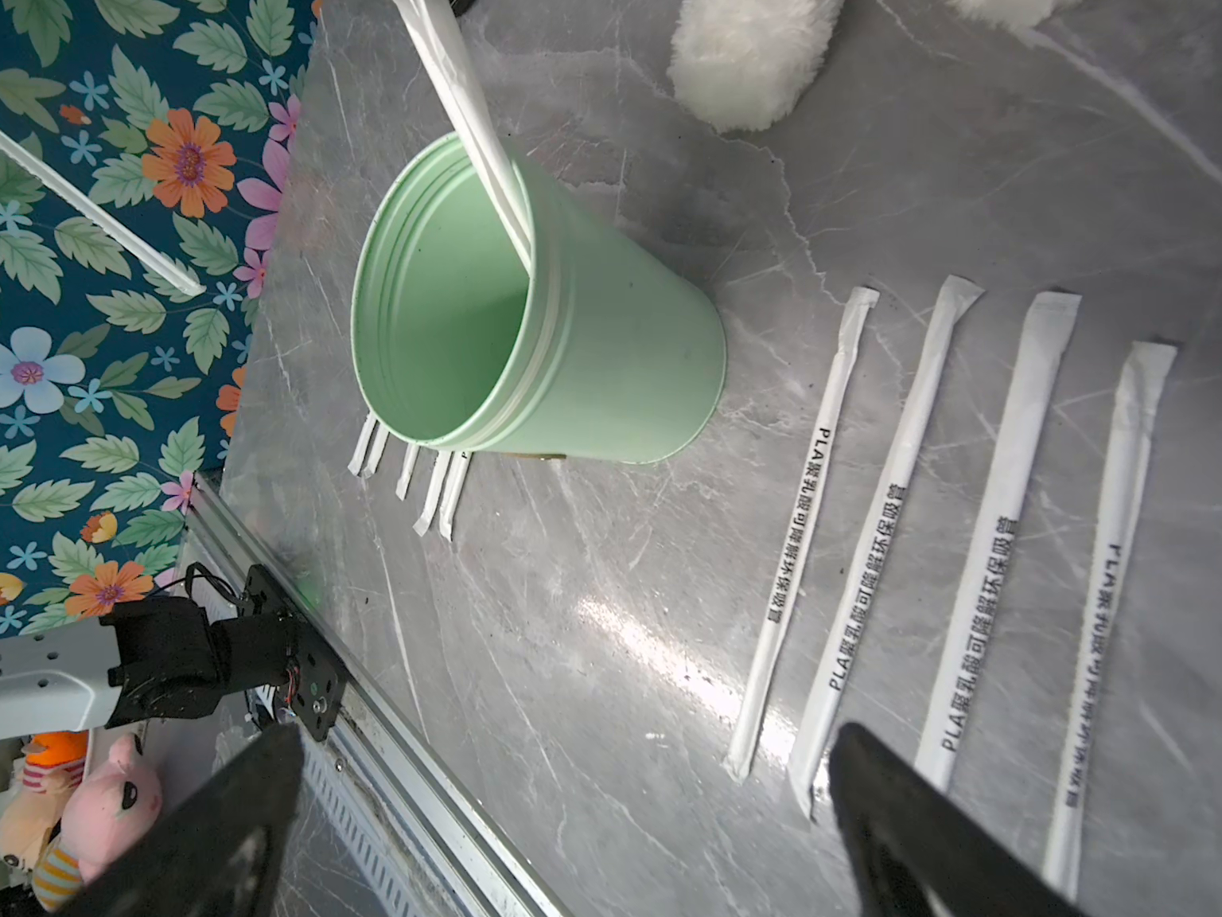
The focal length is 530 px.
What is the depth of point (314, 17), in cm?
64.4
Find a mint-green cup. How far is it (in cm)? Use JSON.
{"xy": [570, 357], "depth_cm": 18.4}
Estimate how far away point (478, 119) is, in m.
0.140
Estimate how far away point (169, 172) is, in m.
0.602
